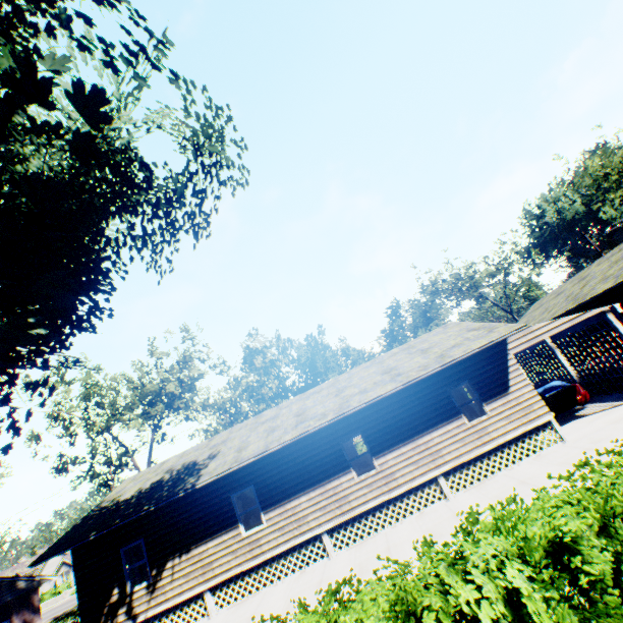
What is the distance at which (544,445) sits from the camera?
12.7 meters

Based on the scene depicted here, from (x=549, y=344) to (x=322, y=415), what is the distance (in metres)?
14.0

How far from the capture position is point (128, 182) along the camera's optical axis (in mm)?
11066

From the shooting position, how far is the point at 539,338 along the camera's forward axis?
13.8m

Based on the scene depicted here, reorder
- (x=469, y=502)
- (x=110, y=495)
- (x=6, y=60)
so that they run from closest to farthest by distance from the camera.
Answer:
(x=6, y=60)
(x=469, y=502)
(x=110, y=495)

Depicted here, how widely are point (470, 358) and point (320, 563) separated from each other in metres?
10.1

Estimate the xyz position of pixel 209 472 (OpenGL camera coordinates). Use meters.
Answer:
(-4.14, -6.54, -13.27)

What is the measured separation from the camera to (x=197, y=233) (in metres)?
12.5

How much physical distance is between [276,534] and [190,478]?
4.13 metres

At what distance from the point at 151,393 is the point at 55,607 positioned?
119 ft

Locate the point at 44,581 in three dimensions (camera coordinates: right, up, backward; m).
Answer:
(-18.93, -19.16, -23.31)

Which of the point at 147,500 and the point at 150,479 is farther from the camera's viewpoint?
the point at 150,479

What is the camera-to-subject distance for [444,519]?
36.0 feet

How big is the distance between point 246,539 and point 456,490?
28.3ft

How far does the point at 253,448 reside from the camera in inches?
537

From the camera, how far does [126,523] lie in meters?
13.8

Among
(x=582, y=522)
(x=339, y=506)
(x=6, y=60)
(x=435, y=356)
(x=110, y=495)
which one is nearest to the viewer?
(x=582, y=522)

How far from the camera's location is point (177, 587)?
12.8 metres

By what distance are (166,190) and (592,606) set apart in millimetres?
13885

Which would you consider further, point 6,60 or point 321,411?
point 321,411

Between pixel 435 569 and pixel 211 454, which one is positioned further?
pixel 211 454

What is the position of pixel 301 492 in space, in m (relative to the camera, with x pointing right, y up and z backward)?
(-0.39, -7.32, -13.25)

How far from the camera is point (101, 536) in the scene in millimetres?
13784
